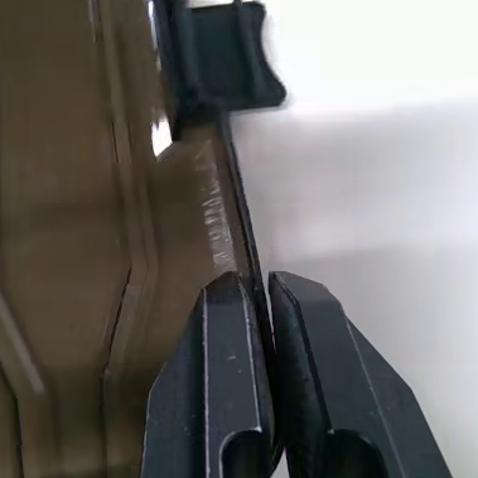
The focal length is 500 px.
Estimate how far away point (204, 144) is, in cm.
11.6
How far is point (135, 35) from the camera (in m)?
0.127
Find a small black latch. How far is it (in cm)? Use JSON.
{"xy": [218, 71], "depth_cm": 11.7}
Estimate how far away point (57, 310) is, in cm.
10.3
